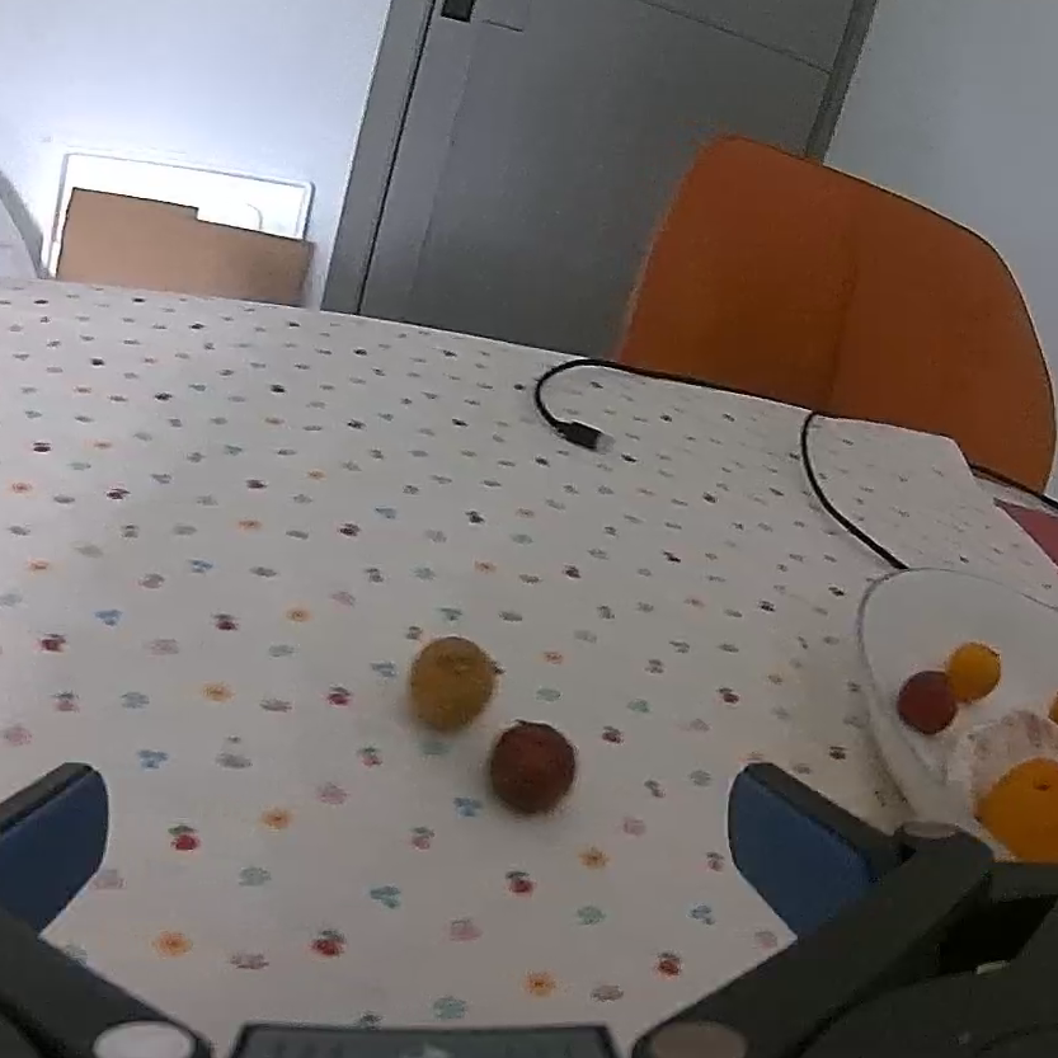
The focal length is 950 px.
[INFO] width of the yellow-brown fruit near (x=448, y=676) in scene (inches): 1.0
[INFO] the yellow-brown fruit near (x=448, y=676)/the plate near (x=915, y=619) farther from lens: plate
